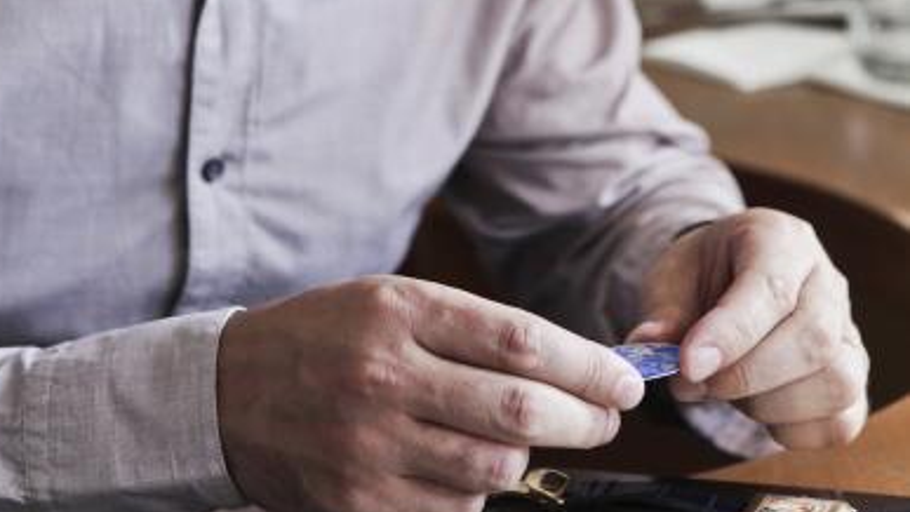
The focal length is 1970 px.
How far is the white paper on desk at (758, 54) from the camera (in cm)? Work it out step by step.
Opposite edges: (644, 53), (846, 53)
Physical span: about 19.2 cm
Apparent span = 846 - 644 = 202 px
Depth = focal length * physical span / apparent span = 1970 * 19.2 / 202 = 187.2 cm
